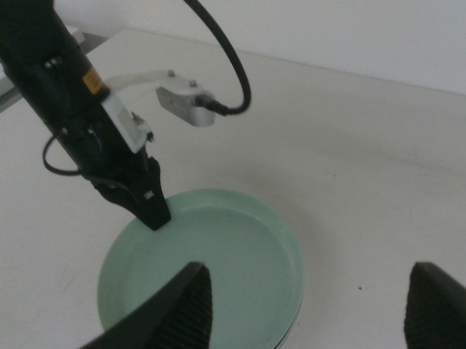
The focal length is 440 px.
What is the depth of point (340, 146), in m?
0.562
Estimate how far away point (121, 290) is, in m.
0.426
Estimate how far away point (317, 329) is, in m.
0.392
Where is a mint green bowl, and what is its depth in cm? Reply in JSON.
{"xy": [224, 232], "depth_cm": 46.8}
